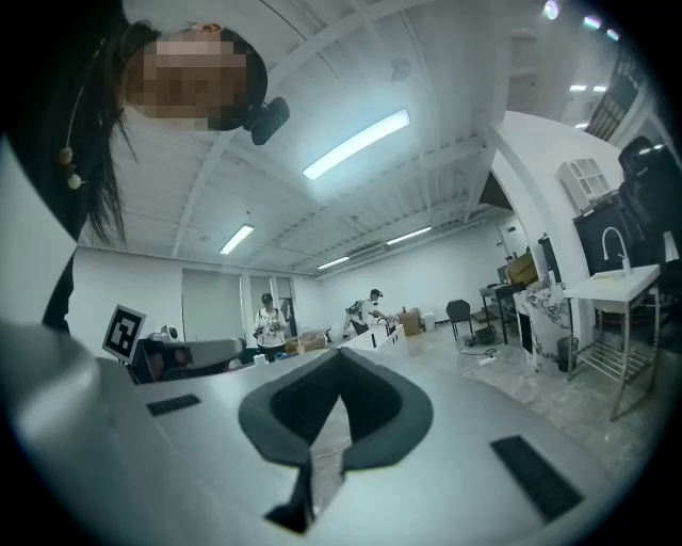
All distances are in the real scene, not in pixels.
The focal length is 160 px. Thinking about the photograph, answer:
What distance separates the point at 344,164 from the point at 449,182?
203.0 centimetres

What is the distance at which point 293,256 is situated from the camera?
13.962 ft

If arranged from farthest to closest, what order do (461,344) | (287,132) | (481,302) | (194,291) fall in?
(481,302)
(194,291)
(461,344)
(287,132)

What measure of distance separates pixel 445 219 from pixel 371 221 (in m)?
2.00

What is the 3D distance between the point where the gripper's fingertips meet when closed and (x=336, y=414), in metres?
1.92

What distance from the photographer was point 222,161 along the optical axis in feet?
4.36

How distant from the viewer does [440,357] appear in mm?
2066

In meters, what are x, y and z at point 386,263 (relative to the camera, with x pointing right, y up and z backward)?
(1.407, 0.186, -4.731)

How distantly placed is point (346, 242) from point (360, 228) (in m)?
0.69

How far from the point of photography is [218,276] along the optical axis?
11.043ft

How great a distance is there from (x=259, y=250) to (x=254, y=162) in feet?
7.81

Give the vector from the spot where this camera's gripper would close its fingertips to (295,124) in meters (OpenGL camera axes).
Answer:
(-0.416, 1.460, -1.095)

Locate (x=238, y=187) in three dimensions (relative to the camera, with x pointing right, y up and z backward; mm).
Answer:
(-1316, 1077, -1744)

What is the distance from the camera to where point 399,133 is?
1467 millimetres

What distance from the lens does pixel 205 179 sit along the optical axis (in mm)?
1235

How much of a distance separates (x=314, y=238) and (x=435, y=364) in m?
3.34

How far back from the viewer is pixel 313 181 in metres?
2.03

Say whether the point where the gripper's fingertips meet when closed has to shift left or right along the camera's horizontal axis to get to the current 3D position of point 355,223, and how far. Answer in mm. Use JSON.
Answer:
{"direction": "right", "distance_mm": 344}

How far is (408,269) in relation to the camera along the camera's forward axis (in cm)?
441.0

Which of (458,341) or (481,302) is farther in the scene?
(481,302)

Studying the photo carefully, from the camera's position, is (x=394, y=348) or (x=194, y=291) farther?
(x=194, y=291)

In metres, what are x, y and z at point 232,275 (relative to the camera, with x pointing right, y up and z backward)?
(-2.733, -0.143, -3.669)

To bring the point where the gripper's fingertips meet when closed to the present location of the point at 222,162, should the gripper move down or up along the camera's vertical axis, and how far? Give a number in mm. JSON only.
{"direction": "up", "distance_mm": 1244}

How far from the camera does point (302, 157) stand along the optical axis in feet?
5.28

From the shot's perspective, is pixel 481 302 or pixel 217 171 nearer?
pixel 217 171

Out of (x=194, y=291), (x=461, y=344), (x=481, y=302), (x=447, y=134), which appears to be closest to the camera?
(x=447, y=134)

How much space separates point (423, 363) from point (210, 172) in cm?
362.8
